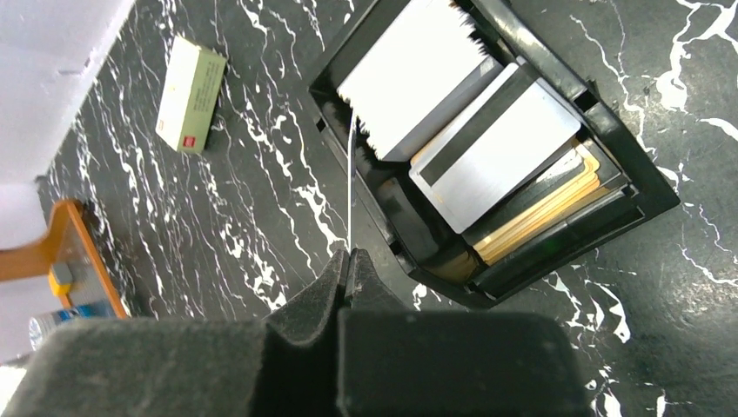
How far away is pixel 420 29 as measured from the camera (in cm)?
21.0

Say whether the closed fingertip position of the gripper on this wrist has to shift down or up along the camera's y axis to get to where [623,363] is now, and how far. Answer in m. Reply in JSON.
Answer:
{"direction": "down", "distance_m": 0.070}

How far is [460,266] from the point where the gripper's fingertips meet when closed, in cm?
10.4

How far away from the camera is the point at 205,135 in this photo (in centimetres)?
42.7

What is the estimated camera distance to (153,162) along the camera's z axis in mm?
510

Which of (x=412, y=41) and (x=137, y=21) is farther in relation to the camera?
(x=137, y=21)

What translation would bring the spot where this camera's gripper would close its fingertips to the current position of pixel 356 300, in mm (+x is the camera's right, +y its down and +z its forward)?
(5, 3, -59)

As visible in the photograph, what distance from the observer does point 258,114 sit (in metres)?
0.380

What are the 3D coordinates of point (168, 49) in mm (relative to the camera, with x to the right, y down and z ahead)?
(-253, -204, 469)

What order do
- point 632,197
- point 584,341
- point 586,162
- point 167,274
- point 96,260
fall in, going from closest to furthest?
point 632,197
point 586,162
point 584,341
point 167,274
point 96,260

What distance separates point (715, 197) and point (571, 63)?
0.103 m

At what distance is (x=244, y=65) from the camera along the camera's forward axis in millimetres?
388

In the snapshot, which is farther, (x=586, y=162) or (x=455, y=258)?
(x=455, y=258)

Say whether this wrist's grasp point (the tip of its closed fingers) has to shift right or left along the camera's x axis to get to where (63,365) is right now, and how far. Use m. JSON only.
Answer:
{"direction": "left", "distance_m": 0.018}

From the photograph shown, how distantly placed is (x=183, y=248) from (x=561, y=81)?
466 millimetres

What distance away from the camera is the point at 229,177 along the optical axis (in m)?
0.415

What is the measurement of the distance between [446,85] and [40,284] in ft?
2.710

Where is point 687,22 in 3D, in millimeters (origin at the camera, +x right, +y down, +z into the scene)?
(162, -97, 190)

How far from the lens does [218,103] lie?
41.7cm

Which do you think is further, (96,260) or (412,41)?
(96,260)

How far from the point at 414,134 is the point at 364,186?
44mm

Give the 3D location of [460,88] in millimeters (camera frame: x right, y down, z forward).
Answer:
(50, -68, 205)

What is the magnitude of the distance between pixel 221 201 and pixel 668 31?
16.01 inches

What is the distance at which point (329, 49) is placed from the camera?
0.230 metres

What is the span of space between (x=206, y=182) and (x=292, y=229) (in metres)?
0.149

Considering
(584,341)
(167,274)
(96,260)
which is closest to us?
(584,341)

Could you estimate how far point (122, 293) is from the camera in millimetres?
596
